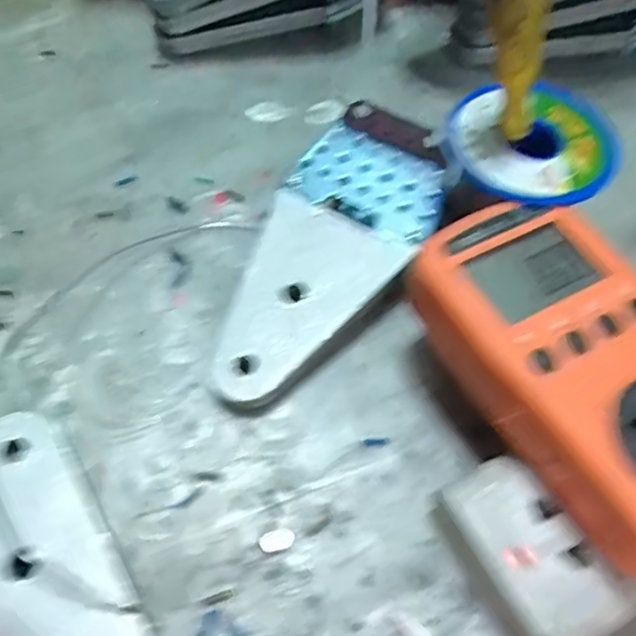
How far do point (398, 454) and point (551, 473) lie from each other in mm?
56

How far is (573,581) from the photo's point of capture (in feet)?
0.628

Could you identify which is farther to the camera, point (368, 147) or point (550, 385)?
point (368, 147)

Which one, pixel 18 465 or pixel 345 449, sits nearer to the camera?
pixel 18 465

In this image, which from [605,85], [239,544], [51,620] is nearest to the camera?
[51,620]

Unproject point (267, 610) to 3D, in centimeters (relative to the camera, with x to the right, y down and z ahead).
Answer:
(-1.7, 9.9, 20.8)

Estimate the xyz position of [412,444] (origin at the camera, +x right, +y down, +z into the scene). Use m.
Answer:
(0.037, 0.049, 0.240)

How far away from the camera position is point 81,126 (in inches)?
12.59

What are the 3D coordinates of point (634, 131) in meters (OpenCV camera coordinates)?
(0.172, -0.102, 0.336)

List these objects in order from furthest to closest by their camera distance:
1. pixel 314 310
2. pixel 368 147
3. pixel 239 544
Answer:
pixel 368 147
pixel 314 310
pixel 239 544

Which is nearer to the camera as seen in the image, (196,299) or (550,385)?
(550,385)

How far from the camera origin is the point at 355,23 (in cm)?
36.0

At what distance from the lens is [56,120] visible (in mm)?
320

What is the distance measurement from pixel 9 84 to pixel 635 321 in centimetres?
32.5

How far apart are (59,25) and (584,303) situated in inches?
13.12

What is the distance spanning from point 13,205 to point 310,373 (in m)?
0.165

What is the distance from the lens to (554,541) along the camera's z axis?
198 mm

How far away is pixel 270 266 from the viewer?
260 millimetres

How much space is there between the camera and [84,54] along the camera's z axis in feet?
1.136

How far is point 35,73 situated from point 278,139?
0.138 metres

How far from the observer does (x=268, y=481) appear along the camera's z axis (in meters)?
0.232

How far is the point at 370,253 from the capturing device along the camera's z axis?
26.0 cm

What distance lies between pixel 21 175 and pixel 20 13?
134 mm
